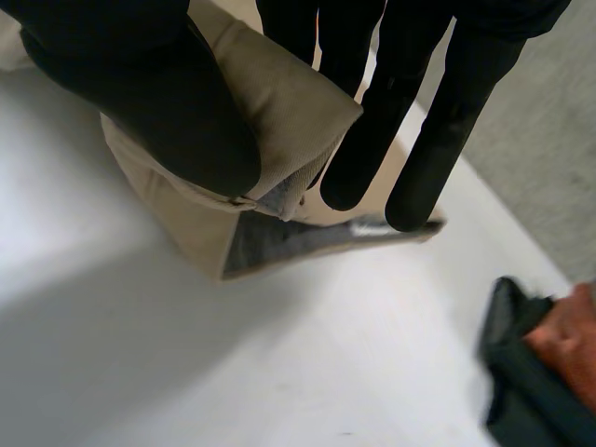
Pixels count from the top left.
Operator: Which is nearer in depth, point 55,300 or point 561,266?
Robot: Closer: point 55,300
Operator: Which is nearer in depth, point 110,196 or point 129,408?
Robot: Closer: point 129,408
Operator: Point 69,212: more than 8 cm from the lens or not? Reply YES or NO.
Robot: YES.
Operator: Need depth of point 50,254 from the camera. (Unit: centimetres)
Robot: Close to 16 cm.
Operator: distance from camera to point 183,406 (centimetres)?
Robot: The depth is 15 cm.
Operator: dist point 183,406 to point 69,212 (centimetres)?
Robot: Just about 10 cm.
